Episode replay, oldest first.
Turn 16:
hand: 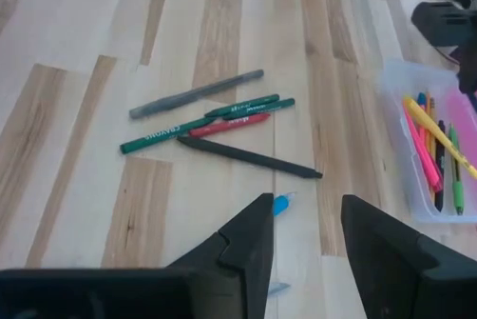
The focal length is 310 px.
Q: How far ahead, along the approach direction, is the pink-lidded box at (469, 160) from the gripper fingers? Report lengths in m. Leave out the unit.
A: 0.281
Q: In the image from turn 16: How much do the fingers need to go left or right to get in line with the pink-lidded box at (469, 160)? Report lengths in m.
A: right by 0.239
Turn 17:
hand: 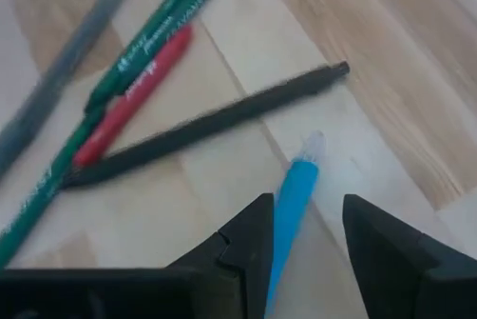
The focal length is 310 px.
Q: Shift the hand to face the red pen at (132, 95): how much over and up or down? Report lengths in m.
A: left by 0.084, up by 0.029
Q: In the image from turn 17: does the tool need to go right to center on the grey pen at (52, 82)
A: No.
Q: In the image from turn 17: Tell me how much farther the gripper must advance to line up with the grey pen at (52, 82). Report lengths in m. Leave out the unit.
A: 0.065
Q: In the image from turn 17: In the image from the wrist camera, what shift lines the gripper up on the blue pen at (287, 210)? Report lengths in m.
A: left by 0.008, down by 0.011
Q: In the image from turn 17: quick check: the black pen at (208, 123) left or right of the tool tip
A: left
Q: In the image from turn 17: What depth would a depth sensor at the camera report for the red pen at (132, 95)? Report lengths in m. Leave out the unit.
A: 0.151
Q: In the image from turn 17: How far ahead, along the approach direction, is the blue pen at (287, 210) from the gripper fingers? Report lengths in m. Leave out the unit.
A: 0.014
